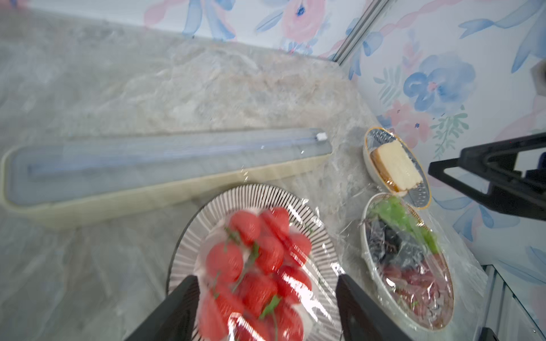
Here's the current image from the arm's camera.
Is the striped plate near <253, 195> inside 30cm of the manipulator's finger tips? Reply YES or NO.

YES

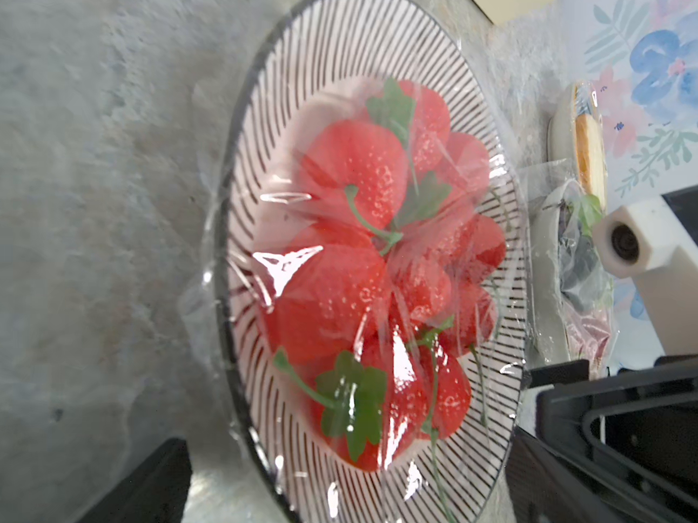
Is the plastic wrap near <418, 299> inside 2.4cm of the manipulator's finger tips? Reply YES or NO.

NO

